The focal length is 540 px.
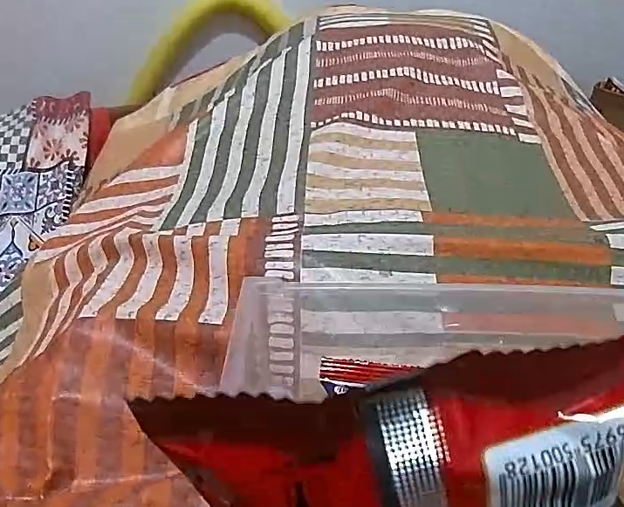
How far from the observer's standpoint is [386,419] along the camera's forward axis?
0.067 m

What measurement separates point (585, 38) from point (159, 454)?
5.441ft

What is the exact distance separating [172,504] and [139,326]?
10.3cm

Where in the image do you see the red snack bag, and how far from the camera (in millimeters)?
[401, 460], 66 millimeters

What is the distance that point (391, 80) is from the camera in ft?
1.517

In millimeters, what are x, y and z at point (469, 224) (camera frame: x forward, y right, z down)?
(338, 101, -20)

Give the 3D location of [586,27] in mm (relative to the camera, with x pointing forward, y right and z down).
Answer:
(1386, 774, -734)

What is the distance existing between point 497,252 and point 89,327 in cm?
23.6

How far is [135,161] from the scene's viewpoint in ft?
1.492

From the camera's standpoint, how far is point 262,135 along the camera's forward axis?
1.417 feet

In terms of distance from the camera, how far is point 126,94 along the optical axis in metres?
1.407

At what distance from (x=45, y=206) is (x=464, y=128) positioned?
0.614m

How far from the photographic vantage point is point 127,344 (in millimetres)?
268

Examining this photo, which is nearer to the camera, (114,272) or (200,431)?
(200,431)

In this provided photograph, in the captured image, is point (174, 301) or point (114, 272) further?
point (114, 272)

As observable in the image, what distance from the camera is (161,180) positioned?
16.91 inches

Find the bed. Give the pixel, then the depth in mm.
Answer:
[481, 172], 390 mm

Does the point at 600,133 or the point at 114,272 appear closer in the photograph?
the point at 114,272

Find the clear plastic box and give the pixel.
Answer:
[348, 313]

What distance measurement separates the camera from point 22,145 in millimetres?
763
